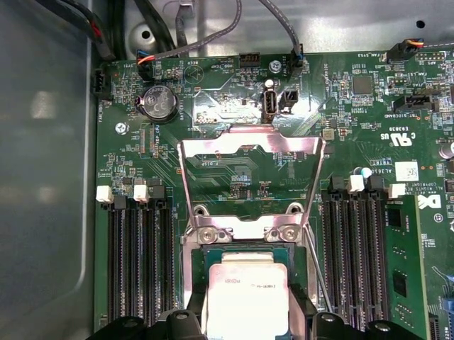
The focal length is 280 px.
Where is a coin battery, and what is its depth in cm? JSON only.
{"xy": [159, 104], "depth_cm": 16.7}
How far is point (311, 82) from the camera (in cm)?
17.1
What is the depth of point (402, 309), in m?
0.140
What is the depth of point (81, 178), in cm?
16.0
